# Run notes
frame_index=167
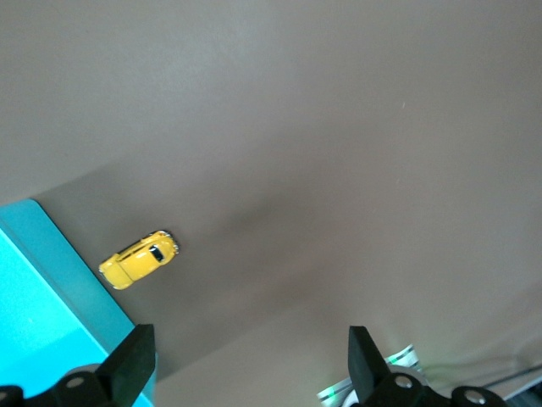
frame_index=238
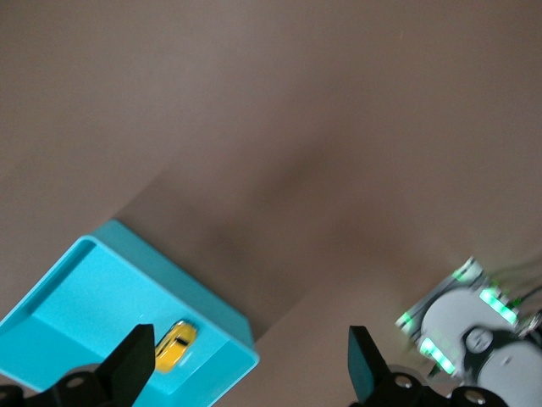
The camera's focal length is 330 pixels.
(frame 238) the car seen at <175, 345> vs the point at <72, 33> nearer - The point at <72, 33>.
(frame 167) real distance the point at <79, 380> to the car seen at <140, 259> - 0.362 m.
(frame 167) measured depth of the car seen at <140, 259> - 0.445 m.
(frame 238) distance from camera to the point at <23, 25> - 0.426 m.
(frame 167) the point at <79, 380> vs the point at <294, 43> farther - The point at <294, 43>.
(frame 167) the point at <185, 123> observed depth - 0.436 m.
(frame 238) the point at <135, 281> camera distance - 0.547 m.
